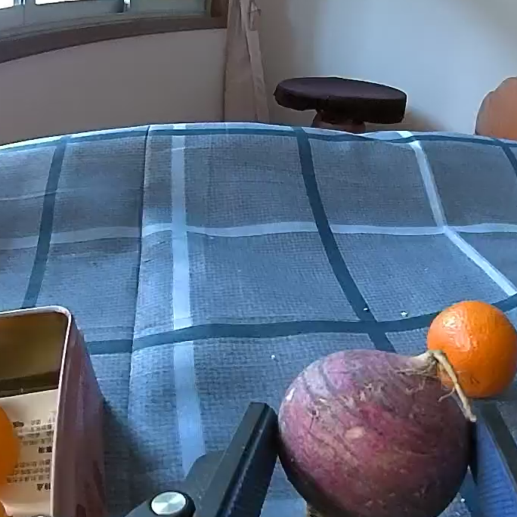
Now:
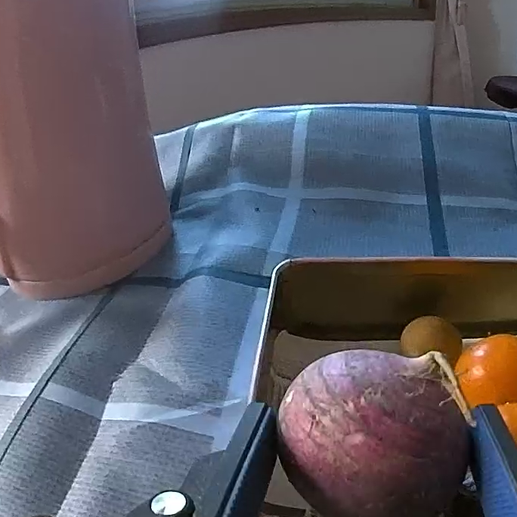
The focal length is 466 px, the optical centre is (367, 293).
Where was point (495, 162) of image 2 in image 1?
[119, 185]
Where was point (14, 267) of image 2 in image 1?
out of view
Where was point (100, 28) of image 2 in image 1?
out of view
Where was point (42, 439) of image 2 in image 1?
out of view
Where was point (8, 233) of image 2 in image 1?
out of view
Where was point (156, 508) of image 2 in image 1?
on the gripper
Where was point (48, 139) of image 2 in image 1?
out of view
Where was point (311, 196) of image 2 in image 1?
out of view
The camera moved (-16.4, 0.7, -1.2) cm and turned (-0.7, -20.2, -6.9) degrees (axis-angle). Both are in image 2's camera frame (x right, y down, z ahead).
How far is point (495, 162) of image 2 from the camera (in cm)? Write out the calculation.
In image 1: (119, 185)
Lens distortion: too large to triangulate
Depth by eye ≈ 36.2 cm
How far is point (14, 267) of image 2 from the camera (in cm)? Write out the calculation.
In image 1: out of view, so can't triangulate
Depth by eye ≈ 23.8 cm
